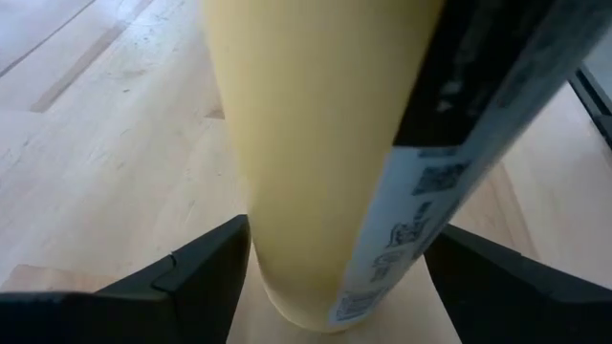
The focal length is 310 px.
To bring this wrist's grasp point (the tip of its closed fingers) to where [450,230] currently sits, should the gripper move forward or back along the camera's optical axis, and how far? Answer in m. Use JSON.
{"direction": "back", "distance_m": 0.018}

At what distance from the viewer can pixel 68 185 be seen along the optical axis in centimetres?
14.3

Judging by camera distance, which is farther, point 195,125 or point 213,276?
point 195,125

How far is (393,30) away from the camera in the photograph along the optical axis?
0.033 metres

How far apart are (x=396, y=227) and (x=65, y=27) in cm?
28.1

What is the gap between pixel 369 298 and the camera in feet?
0.290

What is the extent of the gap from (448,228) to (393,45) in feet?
0.245

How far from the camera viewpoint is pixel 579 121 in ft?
0.615

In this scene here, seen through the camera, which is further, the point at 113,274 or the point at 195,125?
the point at 195,125

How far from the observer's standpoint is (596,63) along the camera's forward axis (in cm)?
22.3

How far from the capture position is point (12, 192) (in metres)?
0.139

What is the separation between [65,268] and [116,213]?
27 millimetres

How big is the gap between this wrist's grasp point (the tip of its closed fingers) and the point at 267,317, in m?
0.042

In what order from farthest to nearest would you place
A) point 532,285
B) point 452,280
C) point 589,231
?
1. point 589,231
2. point 452,280
3. point 532,285

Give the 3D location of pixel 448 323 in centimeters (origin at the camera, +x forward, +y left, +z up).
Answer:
(11.4, -5.2, -5.5)

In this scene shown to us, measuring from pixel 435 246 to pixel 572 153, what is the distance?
5.33 inches

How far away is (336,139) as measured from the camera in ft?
0.147

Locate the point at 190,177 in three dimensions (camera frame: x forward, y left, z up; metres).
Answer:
(0.149, 0.057, -0.001)

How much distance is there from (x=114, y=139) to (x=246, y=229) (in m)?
0.108

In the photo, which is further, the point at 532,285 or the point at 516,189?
the point at 516,189

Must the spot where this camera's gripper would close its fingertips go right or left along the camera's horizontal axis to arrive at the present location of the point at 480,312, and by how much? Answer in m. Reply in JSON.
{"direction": "right", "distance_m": 0.033}

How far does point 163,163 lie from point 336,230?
12.2 centimetres

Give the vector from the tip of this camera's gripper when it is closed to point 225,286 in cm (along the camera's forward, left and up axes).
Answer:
(-2.6, 3.3, -1.1)

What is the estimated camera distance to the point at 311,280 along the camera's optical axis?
0.079 meters

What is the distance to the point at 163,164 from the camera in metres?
0.153

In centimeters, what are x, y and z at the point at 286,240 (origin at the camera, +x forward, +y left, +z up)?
(7.0, 0.5, -1.5)

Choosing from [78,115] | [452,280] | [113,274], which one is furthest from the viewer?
[78,115]
